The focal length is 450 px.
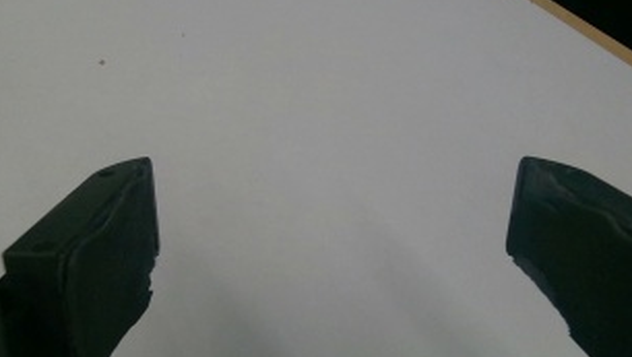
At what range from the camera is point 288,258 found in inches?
6.36

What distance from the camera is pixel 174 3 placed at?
0.240 meters

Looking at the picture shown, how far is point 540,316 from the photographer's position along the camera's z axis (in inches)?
7.01

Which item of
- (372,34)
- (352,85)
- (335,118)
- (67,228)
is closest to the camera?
(67,228)

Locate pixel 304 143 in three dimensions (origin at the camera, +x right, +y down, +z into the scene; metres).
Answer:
(-0.005, -0.016, 0.200)

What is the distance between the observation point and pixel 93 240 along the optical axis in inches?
2.56

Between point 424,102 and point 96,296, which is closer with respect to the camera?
point 96,296

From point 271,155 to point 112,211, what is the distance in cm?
12.0

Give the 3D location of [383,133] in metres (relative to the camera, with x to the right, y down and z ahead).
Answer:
(0.032, -0.022, 0.221)

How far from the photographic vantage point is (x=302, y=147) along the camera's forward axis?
0.651 feet

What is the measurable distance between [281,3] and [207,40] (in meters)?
0.068

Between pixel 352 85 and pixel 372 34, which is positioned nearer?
pixel 352 85

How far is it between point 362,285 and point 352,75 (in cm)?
12.4

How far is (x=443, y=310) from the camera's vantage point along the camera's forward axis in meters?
0.167

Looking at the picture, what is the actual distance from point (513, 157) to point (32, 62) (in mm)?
234

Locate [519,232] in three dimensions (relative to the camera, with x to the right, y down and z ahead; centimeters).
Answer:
(4.2, 1.1, 9.6)

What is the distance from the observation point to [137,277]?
8.2 centimetres

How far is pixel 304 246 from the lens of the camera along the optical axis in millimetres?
166

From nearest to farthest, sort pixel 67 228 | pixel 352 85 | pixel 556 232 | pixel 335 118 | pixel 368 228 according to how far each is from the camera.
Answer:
pixel 67 228 → pixel 556 232 → pixel 368 228 → pixel 335 118 → pixel 352 85

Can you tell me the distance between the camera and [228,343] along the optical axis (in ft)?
0.449

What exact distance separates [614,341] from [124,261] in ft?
0.264

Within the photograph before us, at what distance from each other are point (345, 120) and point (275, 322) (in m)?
0.108

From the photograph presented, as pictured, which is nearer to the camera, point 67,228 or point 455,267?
point 67,228
